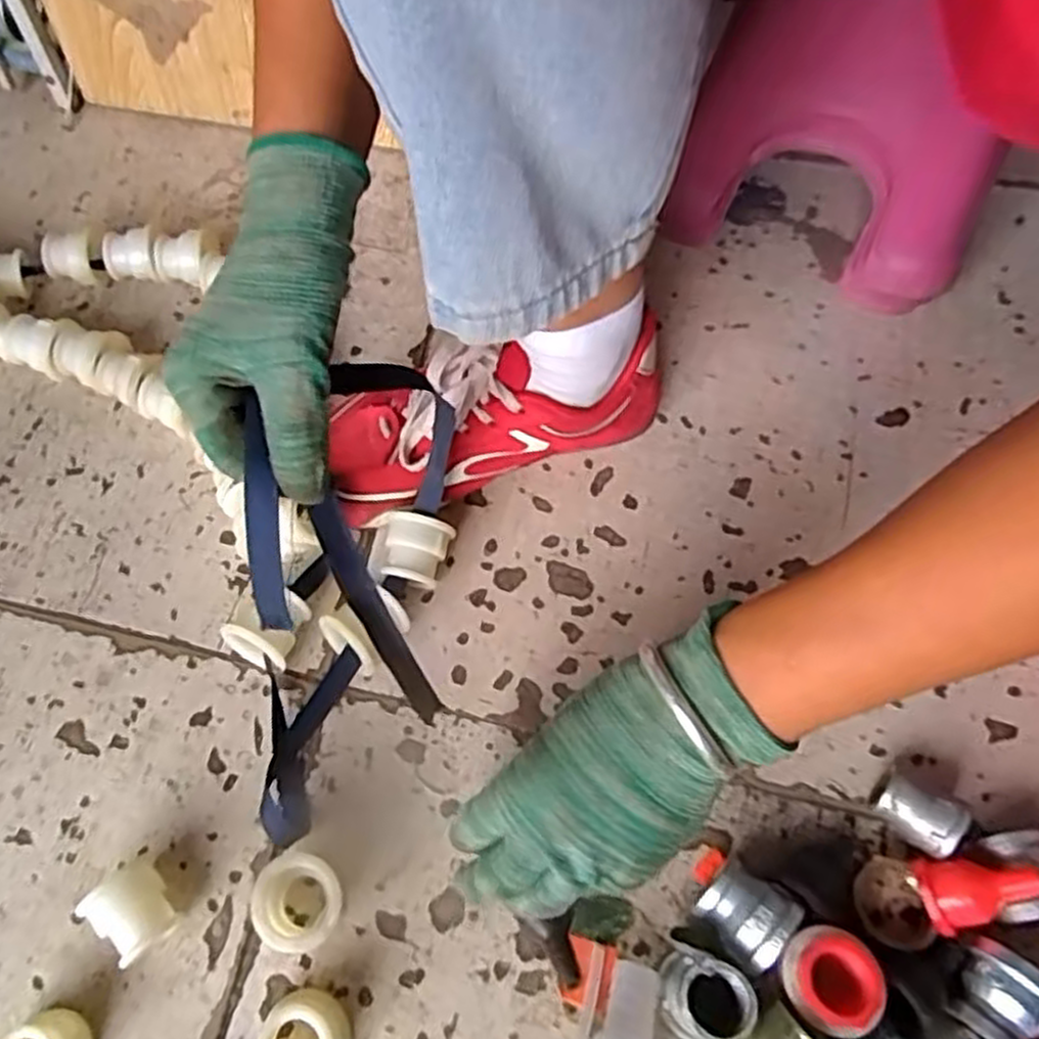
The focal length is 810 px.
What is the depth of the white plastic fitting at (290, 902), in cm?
40.7
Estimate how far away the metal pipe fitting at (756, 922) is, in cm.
39.6
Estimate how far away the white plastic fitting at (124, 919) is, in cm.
40.7
